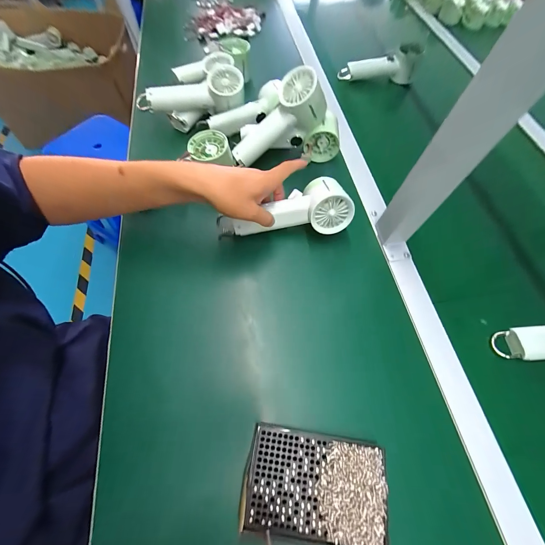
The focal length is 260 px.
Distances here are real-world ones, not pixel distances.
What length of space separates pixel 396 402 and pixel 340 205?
36.8 cm

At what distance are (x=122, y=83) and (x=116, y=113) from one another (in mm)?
118

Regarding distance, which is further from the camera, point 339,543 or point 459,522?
point 459,522

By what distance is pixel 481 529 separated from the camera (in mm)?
356

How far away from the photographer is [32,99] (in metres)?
1.073

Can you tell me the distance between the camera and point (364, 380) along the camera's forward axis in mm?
489

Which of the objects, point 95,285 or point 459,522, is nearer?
point 459,522

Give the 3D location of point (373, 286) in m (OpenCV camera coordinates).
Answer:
(0.178, 0.025, 0.459)

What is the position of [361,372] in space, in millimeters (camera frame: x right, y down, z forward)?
(168, 190, 492)

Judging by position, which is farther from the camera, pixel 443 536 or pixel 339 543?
pixel 443 536

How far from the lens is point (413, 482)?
416 mm

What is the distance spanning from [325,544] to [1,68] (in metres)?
1.766

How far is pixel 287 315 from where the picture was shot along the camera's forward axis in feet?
1.610

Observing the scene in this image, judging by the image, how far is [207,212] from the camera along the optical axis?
1.484ft

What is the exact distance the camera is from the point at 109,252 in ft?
3.807

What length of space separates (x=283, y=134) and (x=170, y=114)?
0.209 metres

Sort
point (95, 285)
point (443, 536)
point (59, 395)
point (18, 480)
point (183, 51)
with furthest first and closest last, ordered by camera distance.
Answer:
point (95, 285) > point (183, 51) > point (443, 536) > point (59, 395) > point (18, 480)

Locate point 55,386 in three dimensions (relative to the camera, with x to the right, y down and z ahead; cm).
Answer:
(-28.1, 14.8, 33.7)

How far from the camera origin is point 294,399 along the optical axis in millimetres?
501

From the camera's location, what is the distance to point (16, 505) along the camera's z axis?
26.1 centimetres

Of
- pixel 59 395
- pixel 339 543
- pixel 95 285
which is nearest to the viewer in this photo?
pixel 339 543

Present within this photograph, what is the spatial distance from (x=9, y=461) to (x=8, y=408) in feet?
0.168

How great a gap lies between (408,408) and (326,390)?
142mm
